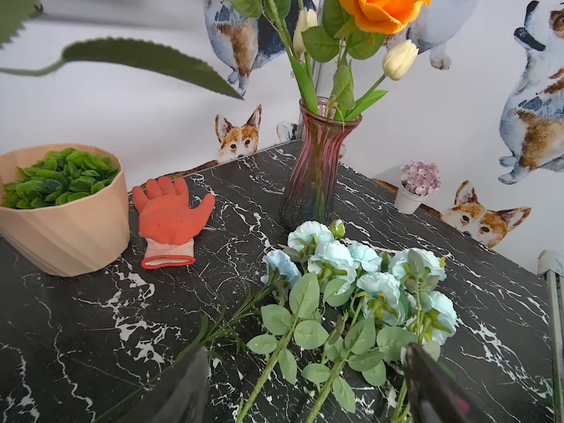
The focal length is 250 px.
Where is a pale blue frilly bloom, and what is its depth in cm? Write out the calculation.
Position in the image: (311, 232)
Endpoints: (287, 241), (328, 228)
Apparent size = sqrt((328 - 287)**2 + (241 - 228)**2) = 43 px
Actual size ~ 7.2 cm
Distance = focal length * actual size / apparent size = 250 * 7.2 / 43 = 41.9 cm
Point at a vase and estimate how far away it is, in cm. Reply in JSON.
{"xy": [309, 194], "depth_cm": 42.4}
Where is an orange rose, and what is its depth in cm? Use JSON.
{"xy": [384, 14], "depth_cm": 19.6}
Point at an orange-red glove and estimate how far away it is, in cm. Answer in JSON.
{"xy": [169, 224], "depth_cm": 39.8}
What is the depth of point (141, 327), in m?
0.303
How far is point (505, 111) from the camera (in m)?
0.516
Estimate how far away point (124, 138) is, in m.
0.441
